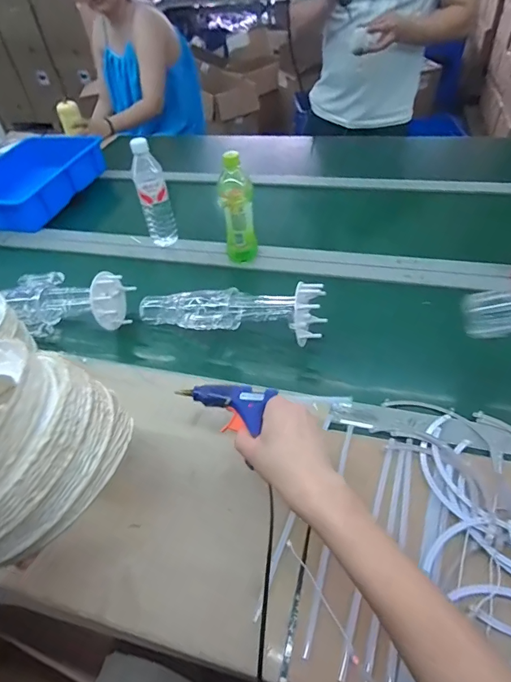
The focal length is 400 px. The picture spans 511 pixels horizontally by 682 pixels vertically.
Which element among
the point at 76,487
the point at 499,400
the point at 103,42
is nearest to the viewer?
the point at 76,487

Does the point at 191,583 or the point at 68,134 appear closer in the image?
the point at 191,583

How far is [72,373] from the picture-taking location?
421mm

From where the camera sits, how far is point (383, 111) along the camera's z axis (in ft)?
4.350

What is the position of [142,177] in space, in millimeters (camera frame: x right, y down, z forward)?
(-234, -340, 840)

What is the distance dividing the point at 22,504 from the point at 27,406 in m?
0.082

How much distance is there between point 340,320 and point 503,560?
55.8 cm

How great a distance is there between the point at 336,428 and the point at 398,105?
47.59 inches

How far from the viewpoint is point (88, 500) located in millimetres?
398

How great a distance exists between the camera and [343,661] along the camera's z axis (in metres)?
0.389

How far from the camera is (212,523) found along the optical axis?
0.505 meters

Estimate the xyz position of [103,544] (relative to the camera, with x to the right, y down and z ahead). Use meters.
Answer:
(-0.189, 0.253, 0.503)

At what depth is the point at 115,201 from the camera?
4.427 ft

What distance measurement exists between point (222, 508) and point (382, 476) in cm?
20.8

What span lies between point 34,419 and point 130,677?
1.084ft

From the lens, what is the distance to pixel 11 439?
0.341 metres

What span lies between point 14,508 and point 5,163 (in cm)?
131.0

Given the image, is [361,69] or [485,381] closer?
[485,381]

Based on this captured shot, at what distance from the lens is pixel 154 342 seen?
77.7 centimetres

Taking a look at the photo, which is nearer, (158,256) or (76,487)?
(76,487)

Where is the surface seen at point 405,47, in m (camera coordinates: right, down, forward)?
(0.438, -0.861, 1.186)

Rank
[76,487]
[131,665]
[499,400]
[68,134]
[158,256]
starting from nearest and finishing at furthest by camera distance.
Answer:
[76,487] → [131,665] → [499,400] → [158,256] → [68,134]

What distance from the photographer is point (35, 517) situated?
36.0 cm
